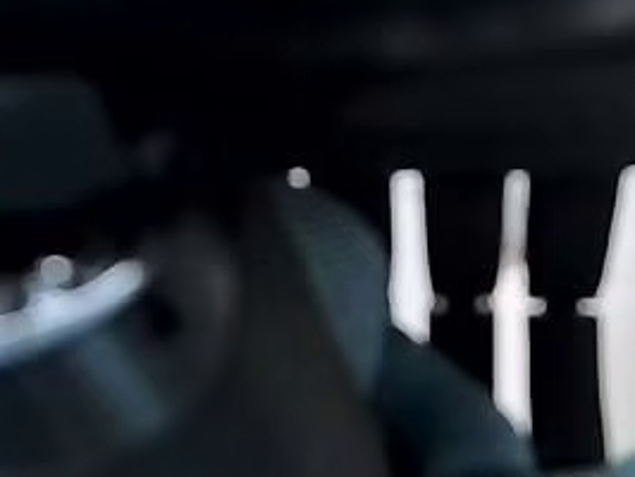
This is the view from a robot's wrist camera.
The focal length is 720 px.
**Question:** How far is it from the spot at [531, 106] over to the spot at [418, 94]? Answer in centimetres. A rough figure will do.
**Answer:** ~1 cm

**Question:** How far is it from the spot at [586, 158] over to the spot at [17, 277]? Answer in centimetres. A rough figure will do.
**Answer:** ~5 cm

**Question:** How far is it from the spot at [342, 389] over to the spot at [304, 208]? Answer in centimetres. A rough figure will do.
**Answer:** ~2 cm

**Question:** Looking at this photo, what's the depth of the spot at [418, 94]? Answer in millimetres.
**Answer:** ~63 mm

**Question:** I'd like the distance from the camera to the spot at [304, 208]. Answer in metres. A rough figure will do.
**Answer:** ~0.07 m

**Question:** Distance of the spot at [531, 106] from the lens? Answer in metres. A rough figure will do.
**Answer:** ~0.06 m

